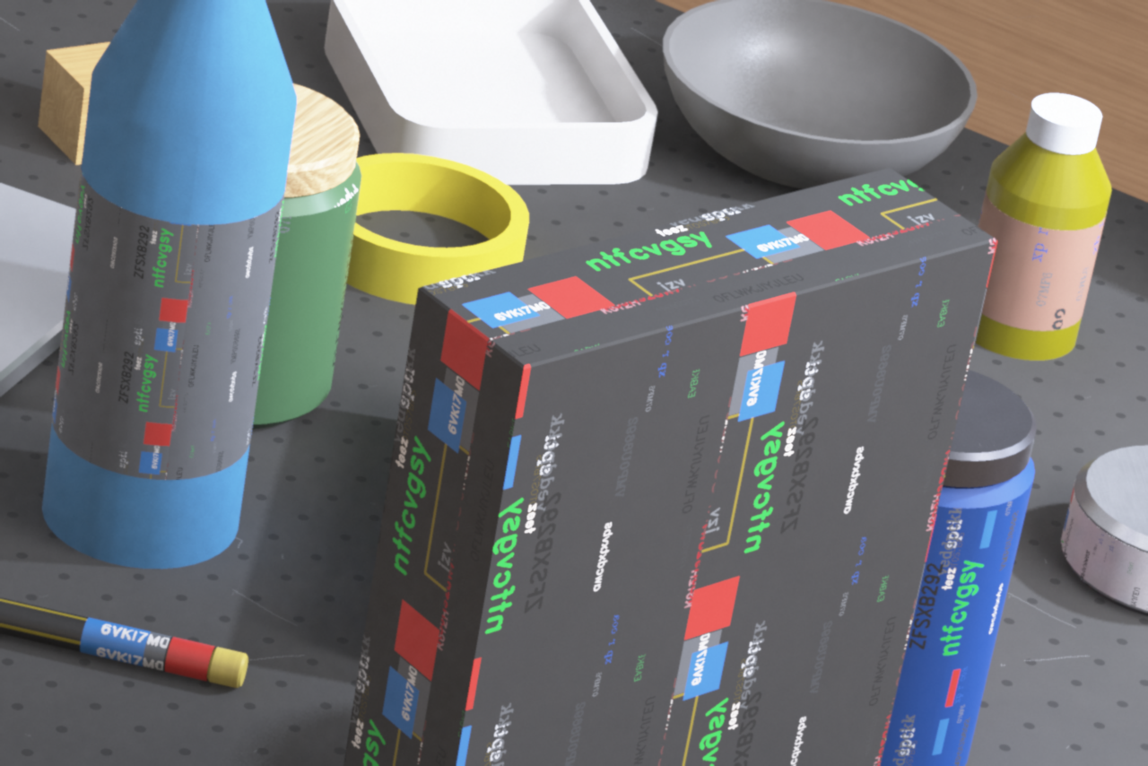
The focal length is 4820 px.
Prompt: From where this photo was taken, how far away is the bottle @ (x=1043, y=230)?
Response: Approximately 2.05 m.

Prompt: For this image, determine the depth of the spot at (x=428, y=144).
Response: Approximately 2.12 m.

Prompt: the depth at the tray @ (x=495, y=86)?
Response: Approximately 2.22 m.

Prompt: How far away from the viewer does the spot at (x=881, y=509) sit?
Response: Approximately 1.60 m.

Prompt: Now find how far the bowl @ (x=814, y=89) is from the tray @ (x=495, y=86).
Response: Approximately 0.15 m.

